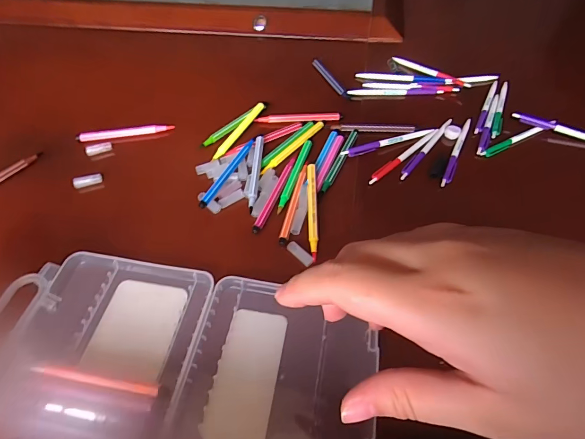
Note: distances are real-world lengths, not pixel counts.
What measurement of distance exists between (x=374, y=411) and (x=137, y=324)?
0.869ft

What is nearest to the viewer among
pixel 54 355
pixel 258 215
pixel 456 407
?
pixel 456 407

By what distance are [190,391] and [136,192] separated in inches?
9.73

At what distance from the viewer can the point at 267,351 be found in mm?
322

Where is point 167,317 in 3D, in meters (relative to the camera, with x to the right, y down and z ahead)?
(-0.117, 0.092, 0.342)

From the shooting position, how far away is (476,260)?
0.126 metres

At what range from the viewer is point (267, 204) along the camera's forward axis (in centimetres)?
41.7

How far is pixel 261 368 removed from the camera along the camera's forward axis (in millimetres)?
315

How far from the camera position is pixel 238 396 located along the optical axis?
30.0 cm

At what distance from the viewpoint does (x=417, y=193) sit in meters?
0.432

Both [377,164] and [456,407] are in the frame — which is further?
[377,164]

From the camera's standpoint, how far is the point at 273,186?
43.2 centimetres

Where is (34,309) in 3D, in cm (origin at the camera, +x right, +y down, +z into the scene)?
(-24.0, 8.3, 33.8)

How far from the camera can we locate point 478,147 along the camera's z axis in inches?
18.35

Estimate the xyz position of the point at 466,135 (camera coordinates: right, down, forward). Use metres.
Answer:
(0.228, -0.110, 0.476)

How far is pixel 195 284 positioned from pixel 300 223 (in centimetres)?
12.8

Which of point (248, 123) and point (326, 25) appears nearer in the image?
point (248, 123)

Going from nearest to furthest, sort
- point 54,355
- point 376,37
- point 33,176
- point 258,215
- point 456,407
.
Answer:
1. point 456,407
2. point 54,355
3. point 258,215
4. point 33,176
5. point 376,37

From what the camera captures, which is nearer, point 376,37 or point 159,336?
point 159,336

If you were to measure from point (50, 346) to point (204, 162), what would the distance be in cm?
25.2

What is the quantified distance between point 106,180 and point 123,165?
0.092 ft

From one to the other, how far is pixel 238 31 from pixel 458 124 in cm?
42.1

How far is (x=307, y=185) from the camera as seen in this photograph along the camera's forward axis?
0.425 m
